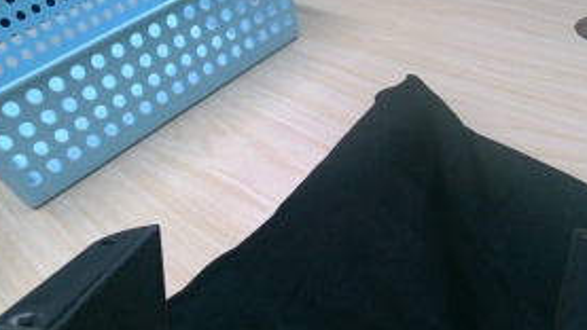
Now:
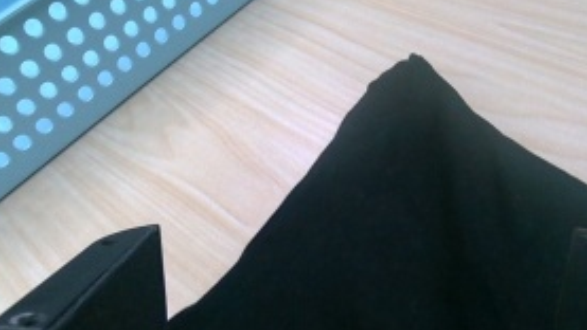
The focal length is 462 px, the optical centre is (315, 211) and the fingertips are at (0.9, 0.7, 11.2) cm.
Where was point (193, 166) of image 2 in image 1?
[231, 163]
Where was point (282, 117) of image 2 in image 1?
[305, 129]
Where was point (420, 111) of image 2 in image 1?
[416, 118]
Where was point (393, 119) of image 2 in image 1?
[393, 124]
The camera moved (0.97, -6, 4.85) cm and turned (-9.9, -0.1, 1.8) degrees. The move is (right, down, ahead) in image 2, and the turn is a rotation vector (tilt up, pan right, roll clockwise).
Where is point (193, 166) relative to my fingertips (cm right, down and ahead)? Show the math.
In image 1: (231, 163)
Lens distortion: small
With the camera's turn undone = (231, 163) rotated by (9.9, 0.1, -1.8) degrees = (226, 83)
Parallax in y = 83 - 166 = -83 px
Pixels from centre = 83 - 211 = -128 px
Depth = (focal length * move down - pixels from centre * move ahead) / parallax = (462 * (-6) - (-128) * 4.85) / (-83) = (-2772 - (-620.8)) / (-83) = -2151.2 / (-83) = 25.9 cm
Right of the camera = (x - centre x) * depth / focal length = (193 - 315) * 25.9 / 462 = -6.8 cm
Down from the camera = (y - centre y) * depth / focal length = (166 - 211) * 25.9 / 462 = -2.5 cm
Offset = (right, down, depth) - fingertips = (-6.8, -2.5, 25.9) - (0.9, 0.7, 11.2) = (-7.7, -3.2, 14.7) cm
Between the fingers? no
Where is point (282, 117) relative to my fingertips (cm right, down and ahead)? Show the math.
In image 1: (305, 129)
Lens distortion: small
With the camera's turn undone = (305, 129) rotated by (9.9, 0.1, -1.8) degrees = (301, 44)
Parallax in y = 44 - 117 = -73 px
Pixels from centre = 44 - 211 = -167 px
Depth = (focal length * move down - pixels from centre * move ahead) / parallax = (462 * (-6) - (-167) * 4.85) / (-73) = (-2772 - (-809.95)) / (-73) = -1962.05 / (-73) = 26.9 cm
Right of the camera = (x - centre x) * depth / focal length = (282 - 315) * 26.9 / 462 = -1.9 cm
Down from the camera = (y - centre y) * depth / focal length = (117 - 211) * 26.9 / 462 = -5.5 cm
Offset = (right, down, depth) - fingertips = (-1.9, -5.5, 26.9) - (0.9, 0.7, 11.2) = (-2.8, -6.2, 15.7) cm
Between the fingers? no
